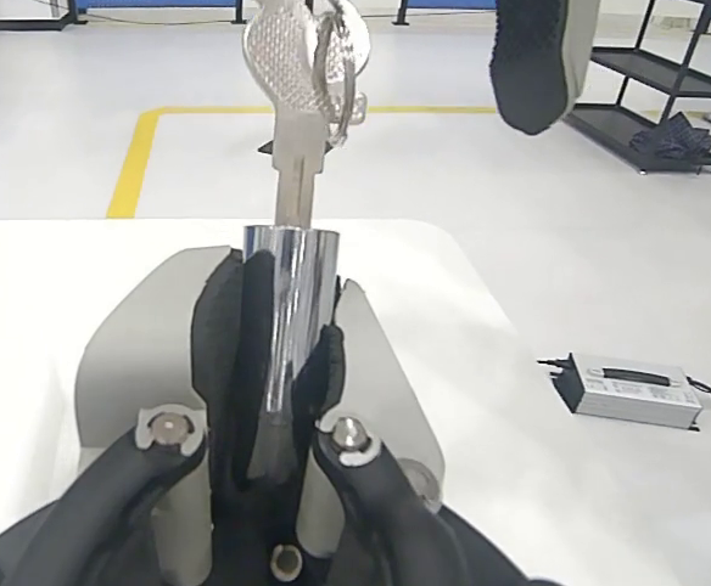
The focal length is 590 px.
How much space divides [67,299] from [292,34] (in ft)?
1.52

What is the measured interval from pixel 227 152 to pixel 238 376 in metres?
2.53

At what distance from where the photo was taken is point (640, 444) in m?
1.36

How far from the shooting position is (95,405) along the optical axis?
0.262 ft

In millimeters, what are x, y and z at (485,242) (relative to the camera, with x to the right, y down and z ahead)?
(425, -169, 2081)

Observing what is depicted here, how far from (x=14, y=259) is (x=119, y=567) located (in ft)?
1.88

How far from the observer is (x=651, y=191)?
2541mm

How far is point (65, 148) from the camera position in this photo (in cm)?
238.3

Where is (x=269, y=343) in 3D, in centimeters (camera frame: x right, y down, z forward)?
(-1.6, 0.9, 10.8)

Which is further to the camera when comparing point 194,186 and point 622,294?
point 194,186

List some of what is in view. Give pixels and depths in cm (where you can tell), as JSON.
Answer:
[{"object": "ring", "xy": [351, 71]}, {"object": "lock", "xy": [292, 282], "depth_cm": 11.0}, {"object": "key", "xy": [292, 57], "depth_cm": 11.9}, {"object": "grey power brick", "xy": [633, 387], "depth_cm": 140.7}]

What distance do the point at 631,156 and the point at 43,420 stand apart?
287.5 cm

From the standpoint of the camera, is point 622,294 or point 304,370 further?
point 622,294

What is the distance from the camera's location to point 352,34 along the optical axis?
4.86 inches

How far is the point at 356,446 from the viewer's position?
0.09 metres

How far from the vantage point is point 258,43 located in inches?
4.67

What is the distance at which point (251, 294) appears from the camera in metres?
0.11

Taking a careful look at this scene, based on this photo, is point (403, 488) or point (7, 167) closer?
point (403, 488)
